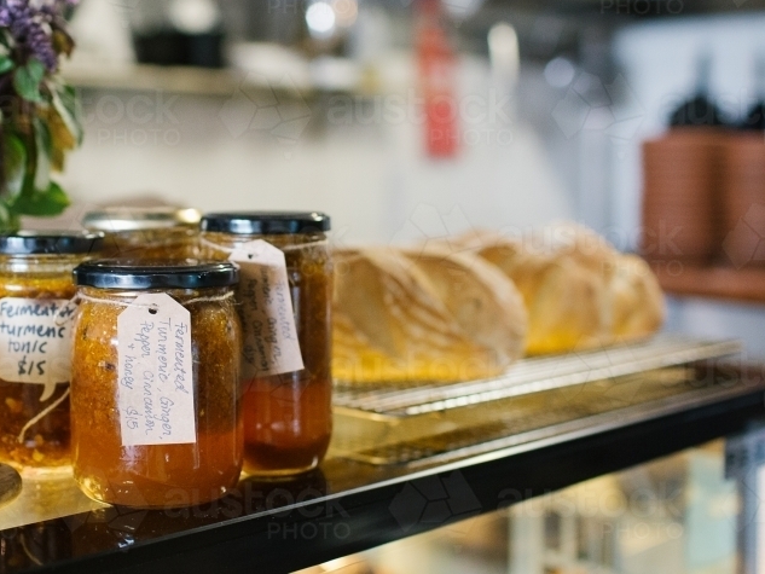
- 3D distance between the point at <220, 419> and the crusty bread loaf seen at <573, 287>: 0.409 m.
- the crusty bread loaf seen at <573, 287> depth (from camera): 1.072 m.
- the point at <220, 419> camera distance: 0.745 m.
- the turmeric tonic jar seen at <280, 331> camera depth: 0.790 m.
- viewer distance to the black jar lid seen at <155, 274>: 0.727 m.
